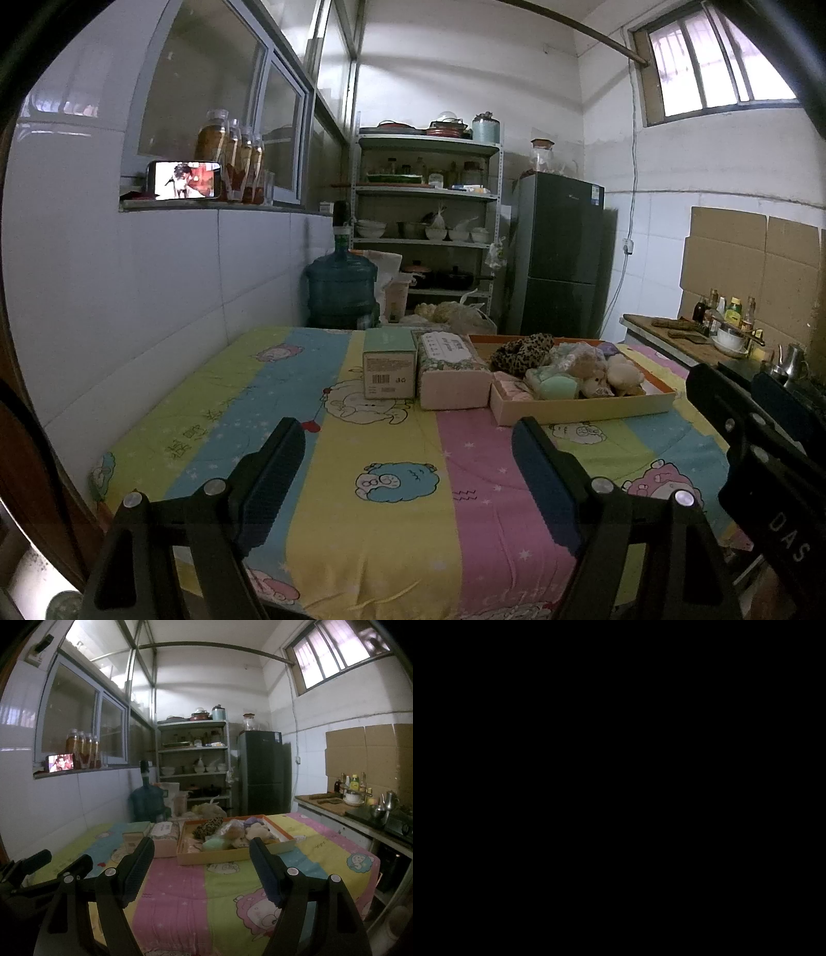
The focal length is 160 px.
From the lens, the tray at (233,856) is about 35 cm away.
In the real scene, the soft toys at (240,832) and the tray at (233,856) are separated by 7 cm, point to point.
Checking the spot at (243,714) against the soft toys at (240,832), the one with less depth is the soft toys at (240,832).
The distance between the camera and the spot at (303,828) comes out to 47 cm.
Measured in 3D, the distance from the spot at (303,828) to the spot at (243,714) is 243 cm.
